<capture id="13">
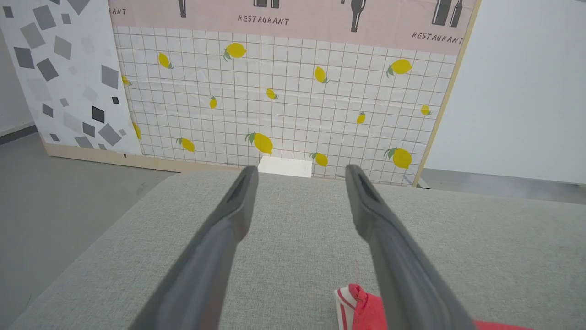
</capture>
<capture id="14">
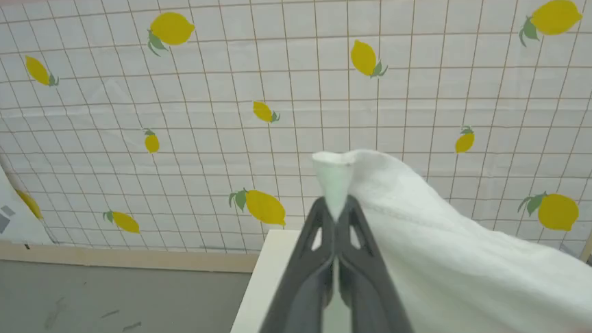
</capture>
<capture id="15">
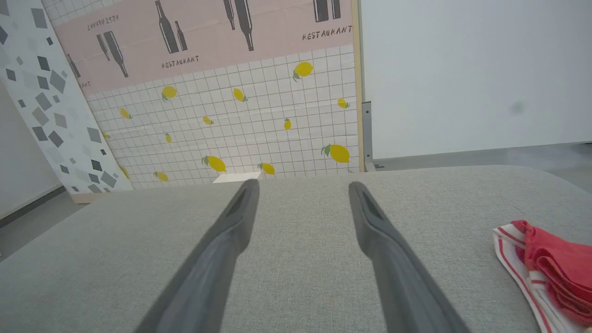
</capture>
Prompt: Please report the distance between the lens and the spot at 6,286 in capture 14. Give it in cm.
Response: 89.0 centimetres.

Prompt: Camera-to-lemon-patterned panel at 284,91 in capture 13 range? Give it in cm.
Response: 85.4 centimetres.

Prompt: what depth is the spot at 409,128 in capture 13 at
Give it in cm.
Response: 87.6 centimetres.

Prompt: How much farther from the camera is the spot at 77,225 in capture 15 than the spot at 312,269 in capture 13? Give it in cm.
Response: 21.8 centimetres.

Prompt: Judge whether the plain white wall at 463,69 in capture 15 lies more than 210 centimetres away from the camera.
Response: No.

